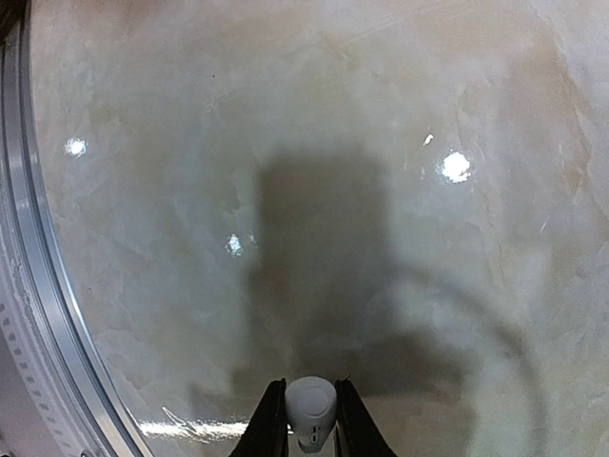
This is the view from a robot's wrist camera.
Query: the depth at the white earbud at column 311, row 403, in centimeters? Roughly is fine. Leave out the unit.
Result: 8
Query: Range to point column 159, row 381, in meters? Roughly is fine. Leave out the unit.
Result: 0.12
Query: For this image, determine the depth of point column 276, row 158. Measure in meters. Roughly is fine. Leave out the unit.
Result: 0.09
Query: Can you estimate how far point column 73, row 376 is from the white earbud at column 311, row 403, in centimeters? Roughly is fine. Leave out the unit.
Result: 15
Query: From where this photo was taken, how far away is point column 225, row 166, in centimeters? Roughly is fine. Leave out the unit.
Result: 10
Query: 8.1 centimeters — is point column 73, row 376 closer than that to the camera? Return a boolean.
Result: False
